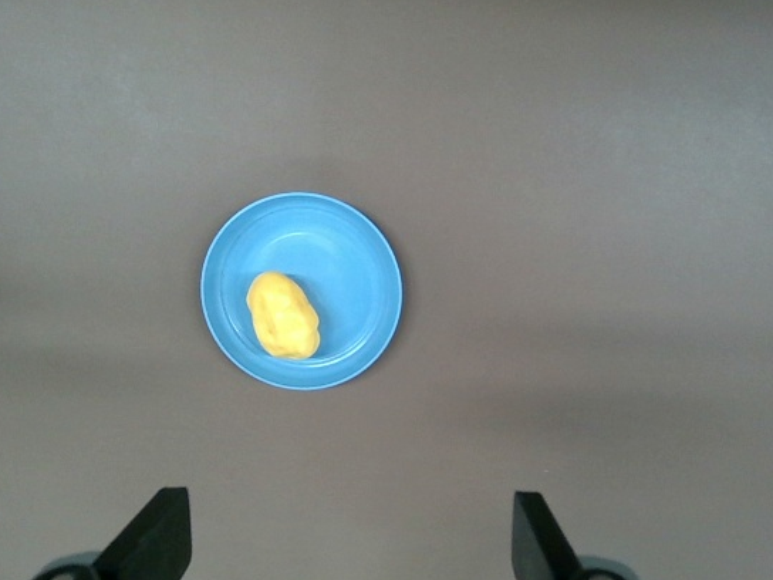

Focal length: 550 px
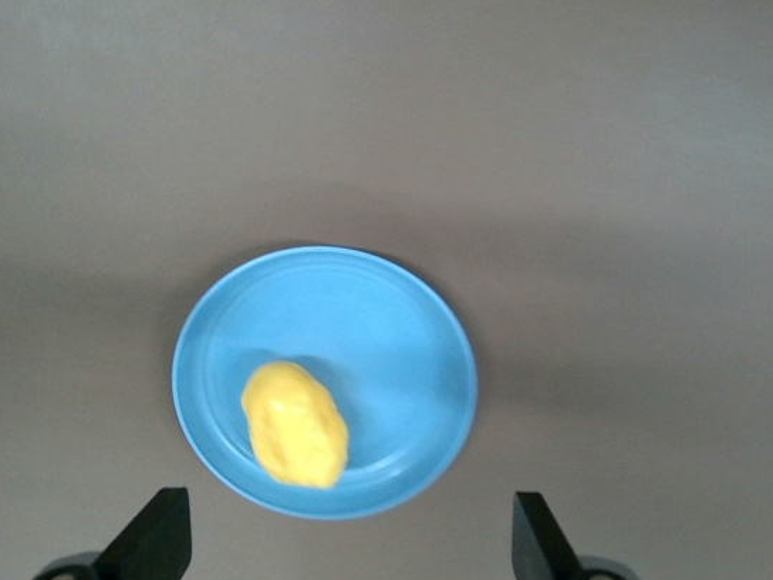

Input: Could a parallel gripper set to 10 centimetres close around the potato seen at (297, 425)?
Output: yep
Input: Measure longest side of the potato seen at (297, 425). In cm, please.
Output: 8.2 centimetres
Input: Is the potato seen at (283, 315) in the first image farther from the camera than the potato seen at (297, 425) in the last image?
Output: yep
